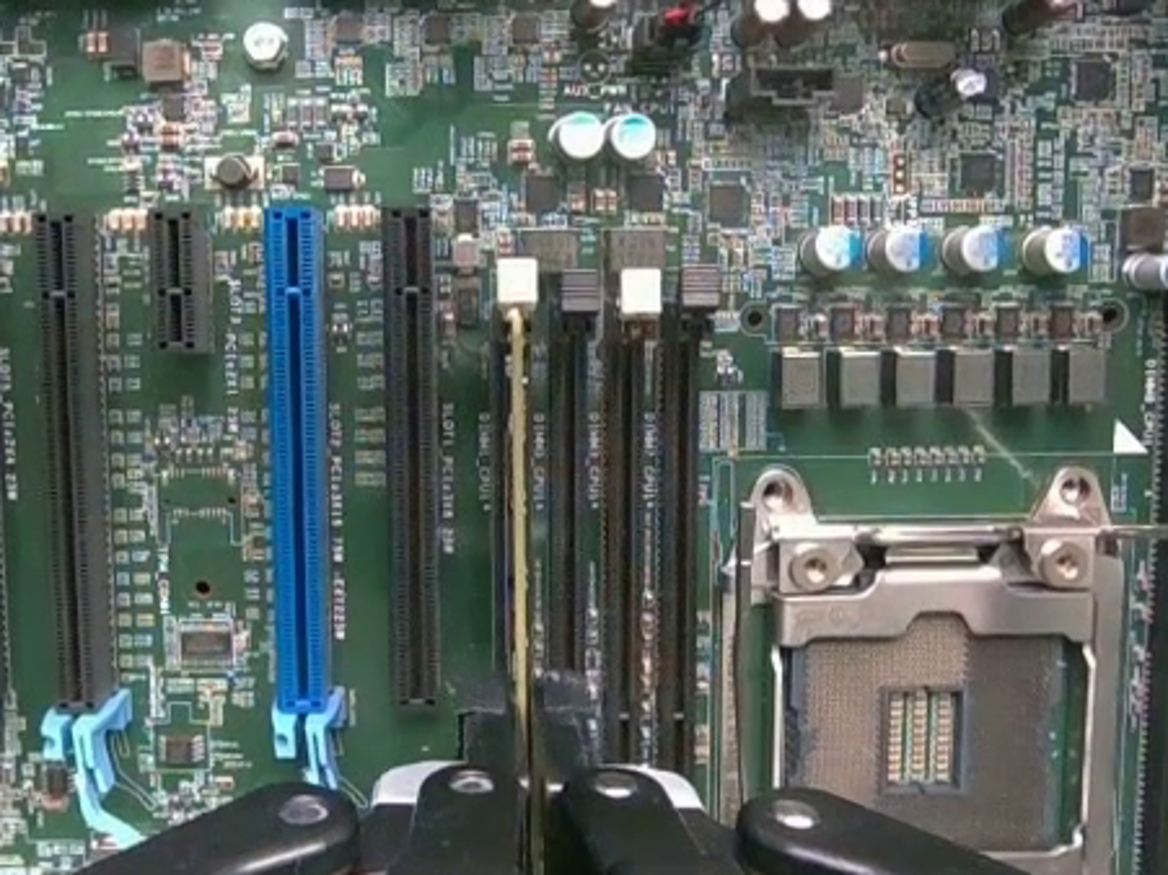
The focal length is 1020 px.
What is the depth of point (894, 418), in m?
0.189
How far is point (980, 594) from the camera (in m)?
0.186
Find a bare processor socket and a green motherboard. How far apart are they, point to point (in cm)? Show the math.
Bare processor socket: pixel (931, 695), depth ≈ 19.1 cm
Green motherboard: pixel (247, 73), depth ≈ 18.4 cm
Gap across the image ≈ 17.1 cm
Depth gap = 19.1 - 18.4 = 0.7 cm
Total distance = √(gap across the image² + depth gap²) = √(17.1² + 0.7²) = 17.1 cm
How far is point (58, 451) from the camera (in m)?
0.183
